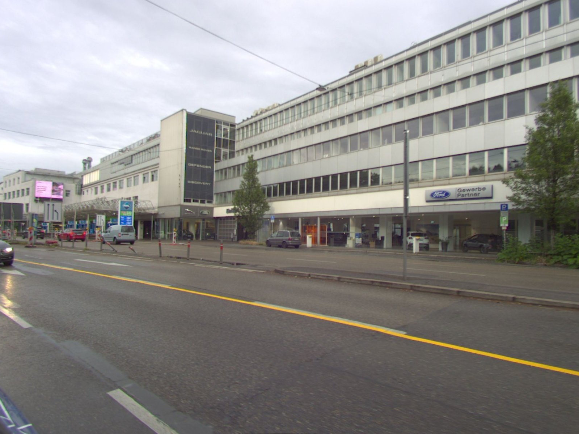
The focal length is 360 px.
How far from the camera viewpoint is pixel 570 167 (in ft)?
59.2

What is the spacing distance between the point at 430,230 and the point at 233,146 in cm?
3357

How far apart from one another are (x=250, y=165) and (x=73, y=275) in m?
32.3

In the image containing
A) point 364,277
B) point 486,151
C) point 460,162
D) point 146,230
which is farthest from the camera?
point 146,230

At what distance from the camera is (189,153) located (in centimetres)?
5382

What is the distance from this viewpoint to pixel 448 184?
27.1 m

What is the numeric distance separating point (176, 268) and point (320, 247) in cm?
2548

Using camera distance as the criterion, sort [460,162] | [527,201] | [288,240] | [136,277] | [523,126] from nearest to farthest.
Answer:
1. [136,277]
2. [527,201]
3. [523,126]
4. [460,162]
5. [288,240]

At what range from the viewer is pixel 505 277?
11.6 m

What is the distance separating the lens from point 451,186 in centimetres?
2693

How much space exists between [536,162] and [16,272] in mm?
24205

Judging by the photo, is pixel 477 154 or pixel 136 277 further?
pixel 477 154

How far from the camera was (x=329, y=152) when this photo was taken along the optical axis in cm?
4170

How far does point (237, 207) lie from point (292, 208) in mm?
6291

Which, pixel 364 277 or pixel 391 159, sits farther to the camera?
pixel 391 159

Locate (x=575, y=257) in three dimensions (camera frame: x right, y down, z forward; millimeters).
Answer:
(14433, 1996, 18546)

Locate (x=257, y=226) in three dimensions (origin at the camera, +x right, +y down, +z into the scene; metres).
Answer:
(-3.72, 1.09, 41.66)

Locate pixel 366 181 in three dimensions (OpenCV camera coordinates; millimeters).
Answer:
(8433, -3764, 39941)

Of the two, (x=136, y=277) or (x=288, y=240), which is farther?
(x=288, y=240)

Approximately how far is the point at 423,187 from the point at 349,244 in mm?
11857

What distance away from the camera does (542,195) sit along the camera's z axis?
62.3 ft

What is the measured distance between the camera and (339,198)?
3549 cm

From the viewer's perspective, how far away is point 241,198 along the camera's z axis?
41.8 m
